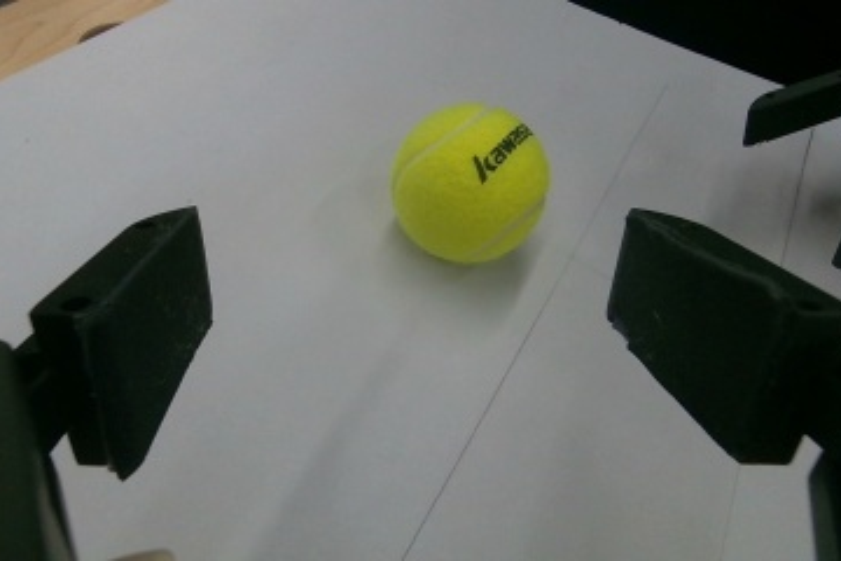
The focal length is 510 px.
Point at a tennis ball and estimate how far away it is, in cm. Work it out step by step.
Position in the image: (473, 169)
Opposite edges: (470, 104), (470, 262)
Apparent size = 262 − 104 = 158 px
True size ≈ 6.2 cm
Depth = focal length × true size ÷ apparent size = 510 × 6.2 ÷ 158 = 20.0 cm
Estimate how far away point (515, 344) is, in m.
0.214
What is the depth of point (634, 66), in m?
0.356
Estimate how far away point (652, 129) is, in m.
0.315
